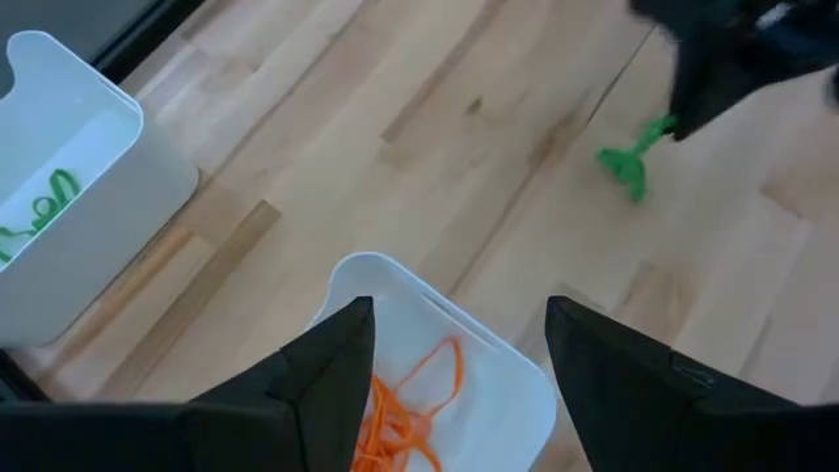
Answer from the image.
Getting the TCP in line with the white basket @ (74, 129) takes 31 centimeters to the left and 2 centimeters up.
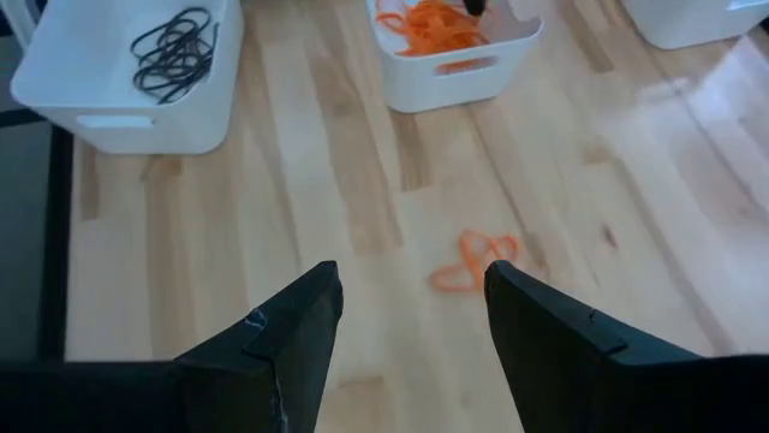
Getting the TCP in line with the white basket @ (73, 78) takes 28 centimeters to the left and 5 centimeters up.
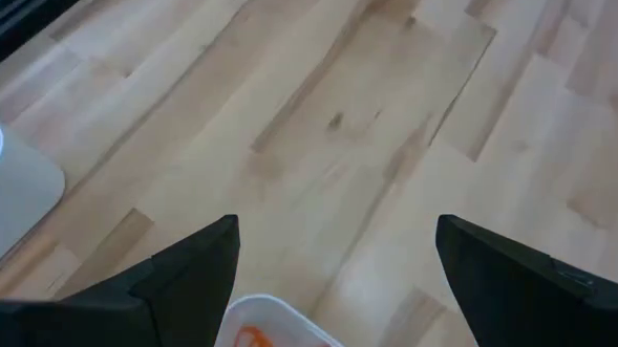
Getting the TCP in line with the white basket @ (279, 324) takes 3 centimeters to the left and 14 centimeters down.
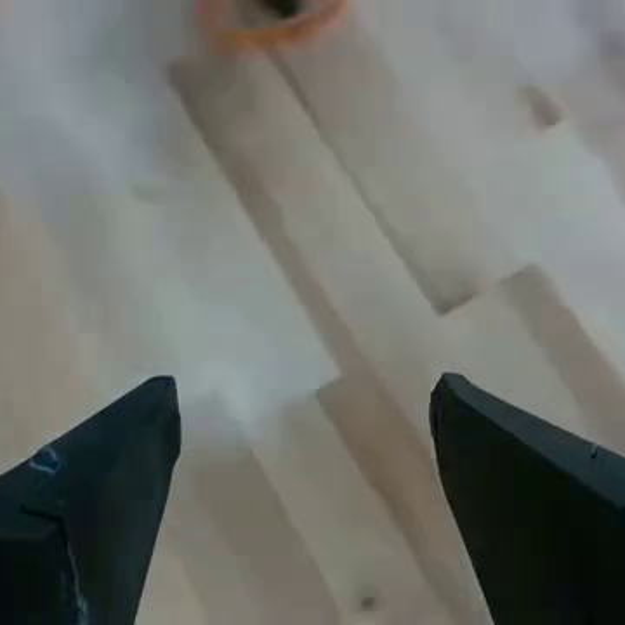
Getting the TCP in line with the orange basket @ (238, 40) takes 2 centimeters to the left and 8 centimeters up.
